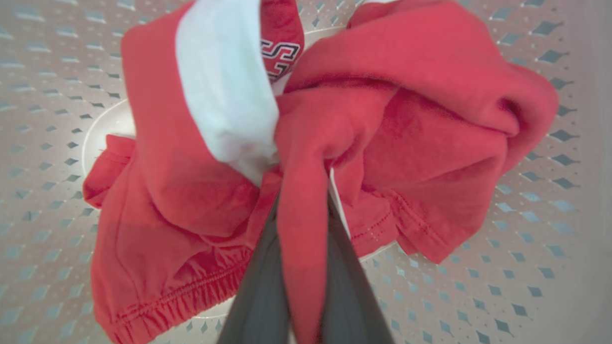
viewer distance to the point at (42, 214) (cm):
12.6
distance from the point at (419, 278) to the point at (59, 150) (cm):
23.4
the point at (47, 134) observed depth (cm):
11.9
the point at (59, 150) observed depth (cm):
12.9
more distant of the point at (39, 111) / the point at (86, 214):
point at (86, 214)
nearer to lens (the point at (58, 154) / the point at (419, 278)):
point at (58, 154)
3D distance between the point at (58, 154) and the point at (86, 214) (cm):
4.3
